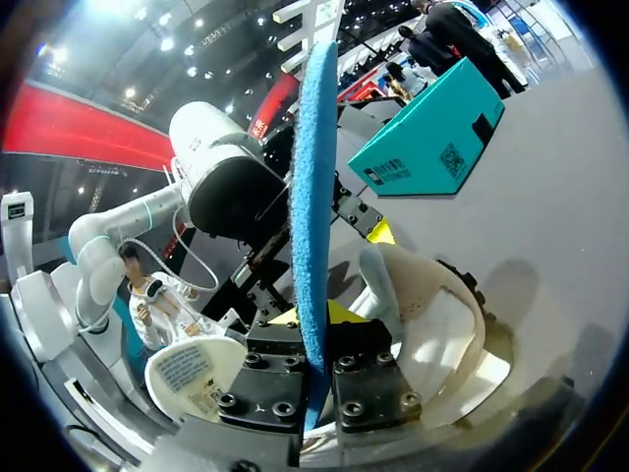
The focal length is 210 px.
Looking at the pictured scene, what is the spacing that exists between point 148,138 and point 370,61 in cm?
822.7

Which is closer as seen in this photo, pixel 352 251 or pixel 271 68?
pixel 352 251

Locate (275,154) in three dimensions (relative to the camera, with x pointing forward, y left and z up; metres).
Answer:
(2.546, 0.531, 0.933)

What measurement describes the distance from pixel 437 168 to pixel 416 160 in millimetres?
40

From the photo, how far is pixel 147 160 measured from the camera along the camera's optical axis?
4246 millimetres

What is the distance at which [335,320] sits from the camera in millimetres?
93

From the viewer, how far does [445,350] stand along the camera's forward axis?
0.065 meters

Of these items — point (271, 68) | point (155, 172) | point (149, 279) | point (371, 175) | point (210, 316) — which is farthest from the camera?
point (271, 68)

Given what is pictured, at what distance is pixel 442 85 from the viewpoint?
0.792 ft

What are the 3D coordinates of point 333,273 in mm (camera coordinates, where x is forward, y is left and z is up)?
(459, -38, -105)

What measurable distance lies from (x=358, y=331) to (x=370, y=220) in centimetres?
8.5

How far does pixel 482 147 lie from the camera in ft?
0.855

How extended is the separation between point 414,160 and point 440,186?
60 mm

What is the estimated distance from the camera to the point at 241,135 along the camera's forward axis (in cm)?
19.9

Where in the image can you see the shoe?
[432,325]

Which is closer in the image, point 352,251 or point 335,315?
point 335,315

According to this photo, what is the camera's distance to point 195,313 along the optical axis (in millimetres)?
1123

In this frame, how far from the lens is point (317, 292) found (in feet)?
0.225
